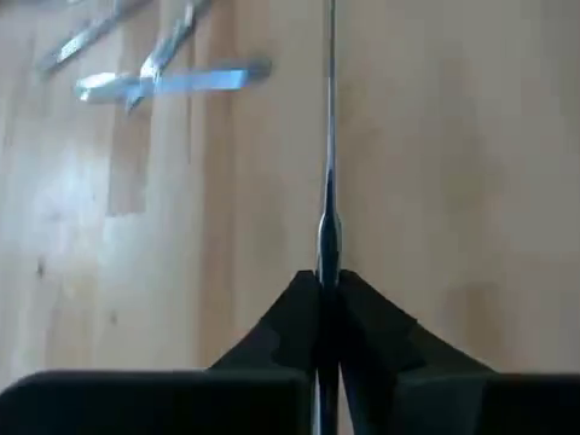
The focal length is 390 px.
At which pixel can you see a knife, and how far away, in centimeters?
(329,144), 30.3 centimeters

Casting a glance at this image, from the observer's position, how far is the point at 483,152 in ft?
0.862

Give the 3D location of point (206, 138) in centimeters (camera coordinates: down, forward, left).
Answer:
(-7.0, 34.5, 7.4)

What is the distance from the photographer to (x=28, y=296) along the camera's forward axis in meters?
0.364

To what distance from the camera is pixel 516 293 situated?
0.766 feet

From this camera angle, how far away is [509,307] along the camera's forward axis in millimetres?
233

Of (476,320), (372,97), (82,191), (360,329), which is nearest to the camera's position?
(360,329)

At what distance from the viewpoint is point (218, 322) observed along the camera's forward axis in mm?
293

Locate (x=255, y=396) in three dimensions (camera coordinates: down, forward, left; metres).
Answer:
(0.016, 0.034, 0.003)

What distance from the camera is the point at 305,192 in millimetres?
298

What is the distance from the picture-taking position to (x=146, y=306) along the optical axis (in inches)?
12.51

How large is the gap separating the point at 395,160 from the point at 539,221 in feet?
0.325

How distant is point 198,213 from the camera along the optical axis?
32.5 centimetres

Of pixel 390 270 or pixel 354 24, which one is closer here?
pixel 390 270

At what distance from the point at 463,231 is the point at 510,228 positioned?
28 mm

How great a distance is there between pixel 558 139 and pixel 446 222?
0.088m

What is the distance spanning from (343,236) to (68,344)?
0.835 feet

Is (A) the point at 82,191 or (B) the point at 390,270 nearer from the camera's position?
(B) the point at 390,270
